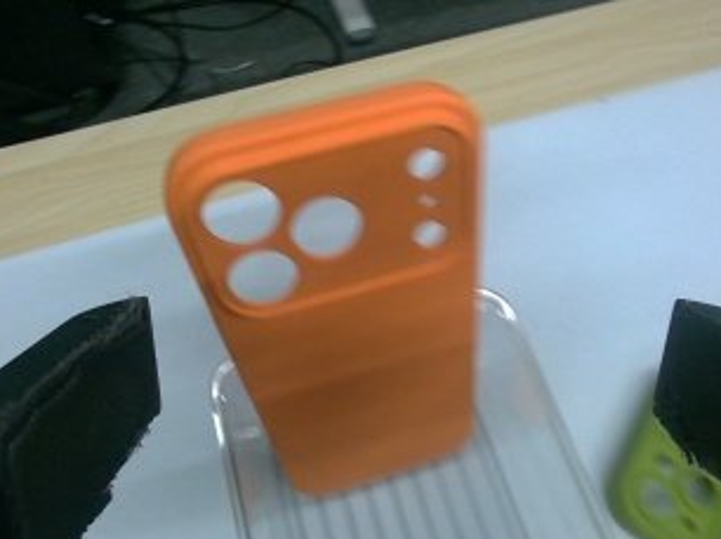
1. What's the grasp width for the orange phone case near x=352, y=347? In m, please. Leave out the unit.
0.072
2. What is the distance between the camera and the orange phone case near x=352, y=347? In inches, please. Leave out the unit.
6.0
